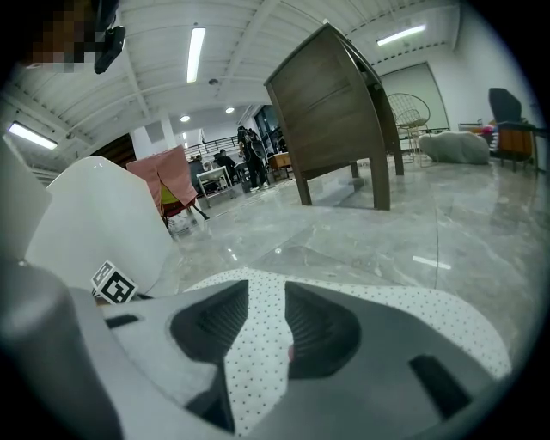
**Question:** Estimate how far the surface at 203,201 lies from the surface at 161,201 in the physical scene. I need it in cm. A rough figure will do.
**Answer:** approx. 205 cm

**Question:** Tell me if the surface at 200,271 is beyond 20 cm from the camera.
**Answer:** yes

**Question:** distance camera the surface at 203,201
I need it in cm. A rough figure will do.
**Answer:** approx. 300 cm

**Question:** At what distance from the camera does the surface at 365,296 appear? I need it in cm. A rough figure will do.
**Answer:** approx. 17 cm

